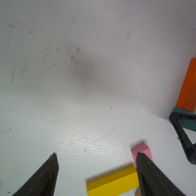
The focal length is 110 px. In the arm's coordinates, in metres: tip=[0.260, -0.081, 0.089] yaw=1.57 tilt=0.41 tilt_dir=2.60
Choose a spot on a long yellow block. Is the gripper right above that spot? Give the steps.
Long yellow block: at (112, 181)
Where the gripper would land: (89, 124)
Error right in the image ≈ 0.036 m
Error up in the image ≈ -0.094 m
Image right, in the arm's axes = (cos(yaw), sin(yaw)) = (cos(1.57), sin(1.57)) = (0.001, 1.000)
Image up, in the arm's axes = (-sin(yaw), cos(yaw)) = (-1.000, 0.001)
Move = error right · image right + error up · image up = 0.036 · (0.001, 1.000) + (-0.094) · (-1.000, 0.001) = (0.094, 0.036) m
New position = tip + move = (0.260, -0.081) + (0.094, 0.036) = (0.354, -0.045) m
Distance to move = √(0.094² + 0.036²) = 0.101 m
Lined up (within 0.02 m)? 0.101 ≥ 0.02, so no
